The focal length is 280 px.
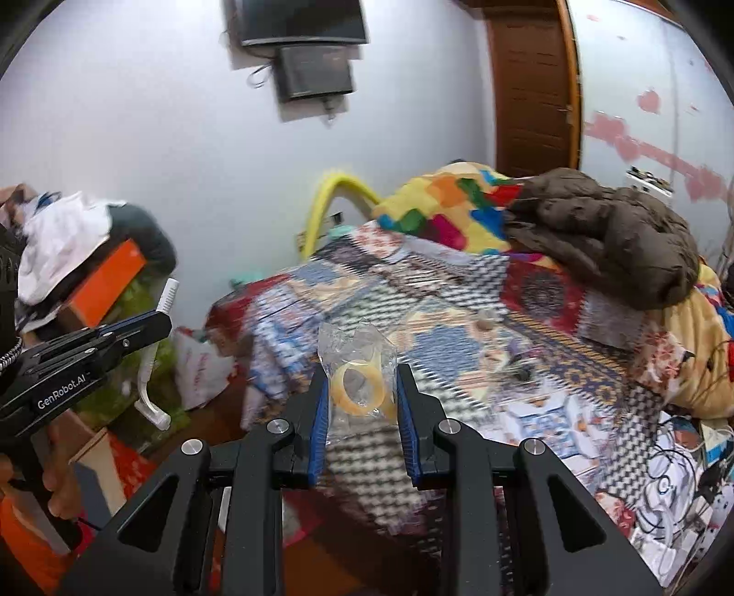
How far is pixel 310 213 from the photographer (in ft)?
4.61

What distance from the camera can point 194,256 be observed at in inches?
42.75

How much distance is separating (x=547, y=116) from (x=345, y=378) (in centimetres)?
294.5

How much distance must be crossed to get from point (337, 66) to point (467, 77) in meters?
1.56

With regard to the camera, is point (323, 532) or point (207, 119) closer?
point (323, 532)

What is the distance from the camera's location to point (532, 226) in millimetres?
645

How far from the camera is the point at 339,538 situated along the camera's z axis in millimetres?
581

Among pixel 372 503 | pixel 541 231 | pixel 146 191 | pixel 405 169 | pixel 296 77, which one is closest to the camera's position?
pixel 372 503

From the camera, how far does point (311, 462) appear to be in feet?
0.23

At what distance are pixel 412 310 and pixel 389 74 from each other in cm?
160.1

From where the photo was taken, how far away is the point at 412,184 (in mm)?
914

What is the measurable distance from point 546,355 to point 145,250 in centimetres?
111.2

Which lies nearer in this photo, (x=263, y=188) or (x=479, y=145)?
(x=263, y=188)

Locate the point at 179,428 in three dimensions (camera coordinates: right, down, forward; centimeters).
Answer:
(-70.5, 49.3, 87.3)

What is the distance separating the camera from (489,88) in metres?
1.95

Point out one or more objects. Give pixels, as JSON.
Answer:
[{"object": "clear plastic bag", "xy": [358, 362]}]

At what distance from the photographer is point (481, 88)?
1.96 meters

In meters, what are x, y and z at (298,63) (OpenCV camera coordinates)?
(-0.266, -1.063, 0.897)
